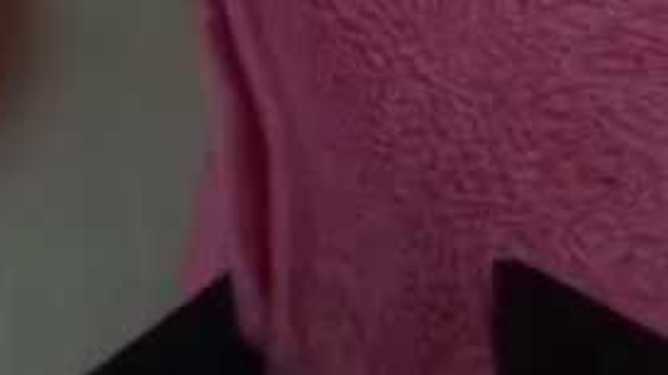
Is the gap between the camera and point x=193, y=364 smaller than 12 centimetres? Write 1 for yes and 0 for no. 1
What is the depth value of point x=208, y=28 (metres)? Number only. 0.112
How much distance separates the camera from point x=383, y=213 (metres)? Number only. 0.112
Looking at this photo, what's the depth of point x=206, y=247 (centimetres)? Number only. 12.1
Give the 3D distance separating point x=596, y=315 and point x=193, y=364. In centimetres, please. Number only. 4.4
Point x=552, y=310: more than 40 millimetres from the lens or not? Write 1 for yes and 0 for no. 1
